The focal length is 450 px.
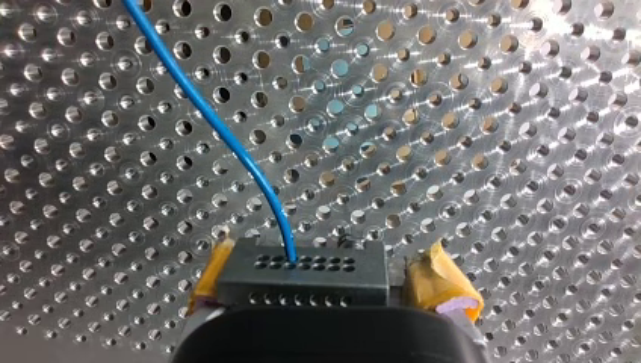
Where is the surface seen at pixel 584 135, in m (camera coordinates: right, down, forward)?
(0.135, -0.030, 0.236)

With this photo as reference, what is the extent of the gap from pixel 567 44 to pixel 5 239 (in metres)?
0.33

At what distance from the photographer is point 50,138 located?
0.25 m

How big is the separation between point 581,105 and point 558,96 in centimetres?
1.3

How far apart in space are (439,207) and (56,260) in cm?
23.3

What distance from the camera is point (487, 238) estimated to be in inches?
10.25

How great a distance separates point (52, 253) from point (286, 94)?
17.7 cm

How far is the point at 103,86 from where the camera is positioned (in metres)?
0.24

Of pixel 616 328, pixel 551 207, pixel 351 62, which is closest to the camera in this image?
pixel 351 62

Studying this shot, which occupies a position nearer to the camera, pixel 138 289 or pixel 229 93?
pixel 229 93

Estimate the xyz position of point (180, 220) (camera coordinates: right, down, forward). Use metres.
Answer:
(-0.083, 0.015, 0.268)

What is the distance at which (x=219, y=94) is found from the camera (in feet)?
0.80

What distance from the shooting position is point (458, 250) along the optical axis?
0.26 metres

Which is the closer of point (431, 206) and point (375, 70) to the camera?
point (375, 70)

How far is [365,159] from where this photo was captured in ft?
0.81

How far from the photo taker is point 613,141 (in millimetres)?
237

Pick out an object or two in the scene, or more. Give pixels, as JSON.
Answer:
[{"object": "blue cable", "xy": [227, 139]}, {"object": "connector", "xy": [287, 280]}]

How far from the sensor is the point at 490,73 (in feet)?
0.75
